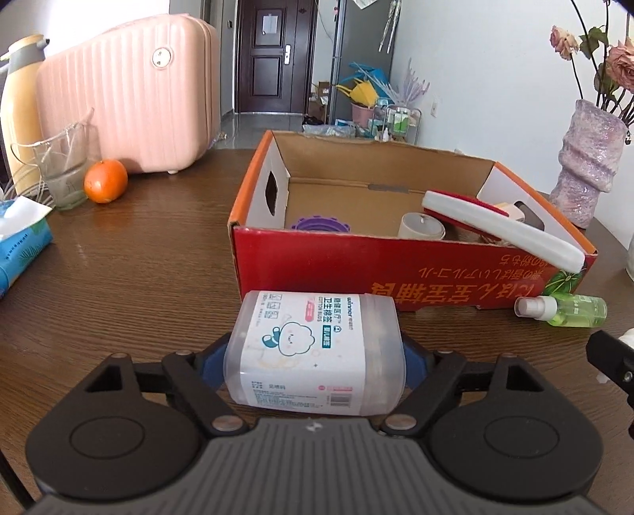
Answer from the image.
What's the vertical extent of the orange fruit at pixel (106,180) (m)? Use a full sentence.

The orange fruit at pixel (106,180) stands 0.051 metres high.

